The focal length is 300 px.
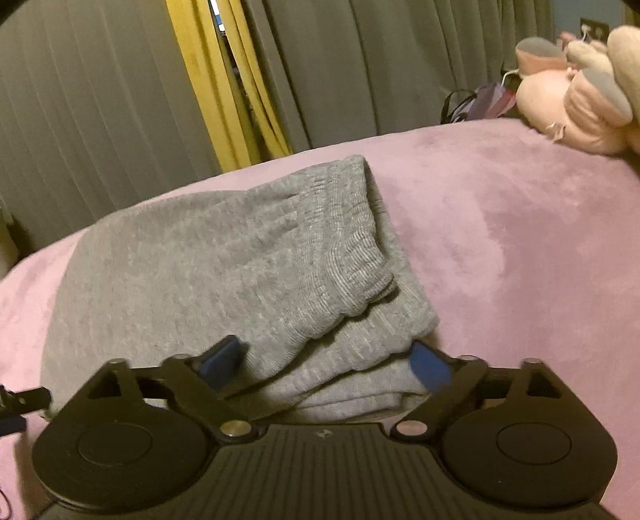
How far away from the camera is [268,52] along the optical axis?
75.6 cm

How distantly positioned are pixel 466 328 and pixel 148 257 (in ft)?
0.91

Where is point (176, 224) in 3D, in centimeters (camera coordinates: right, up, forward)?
(-14.4, 4.7, 25.6)

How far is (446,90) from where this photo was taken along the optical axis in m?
0.99

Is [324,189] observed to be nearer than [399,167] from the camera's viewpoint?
Yes

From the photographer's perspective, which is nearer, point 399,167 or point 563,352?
point 563,352

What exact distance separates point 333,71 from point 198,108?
486 millimetres

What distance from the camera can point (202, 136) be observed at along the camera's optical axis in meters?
0.89

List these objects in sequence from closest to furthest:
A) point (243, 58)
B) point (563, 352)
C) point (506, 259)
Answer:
1. point (563, 352)
2. point (506, 259)
3. point (243, 58)

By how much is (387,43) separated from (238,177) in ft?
2.81

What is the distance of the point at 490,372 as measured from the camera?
80mm

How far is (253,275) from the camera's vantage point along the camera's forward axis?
0.20m

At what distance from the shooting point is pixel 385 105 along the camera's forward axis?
0.99m

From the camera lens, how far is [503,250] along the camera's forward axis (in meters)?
0.23

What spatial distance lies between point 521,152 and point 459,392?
0.43 m

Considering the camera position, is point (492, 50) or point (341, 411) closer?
point (341, 411)

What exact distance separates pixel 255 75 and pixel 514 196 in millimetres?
902

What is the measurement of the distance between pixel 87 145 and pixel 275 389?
1178 mm

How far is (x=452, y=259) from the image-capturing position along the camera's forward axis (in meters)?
0.24

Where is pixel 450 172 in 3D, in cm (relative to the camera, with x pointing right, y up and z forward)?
(15.6, 12.5, 32.8)

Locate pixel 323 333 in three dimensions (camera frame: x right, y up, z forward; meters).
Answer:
(-0.001, -0.028, 0.132)

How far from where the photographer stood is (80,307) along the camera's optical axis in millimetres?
206

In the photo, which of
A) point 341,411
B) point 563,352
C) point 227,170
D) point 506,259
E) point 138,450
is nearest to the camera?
point 138,450
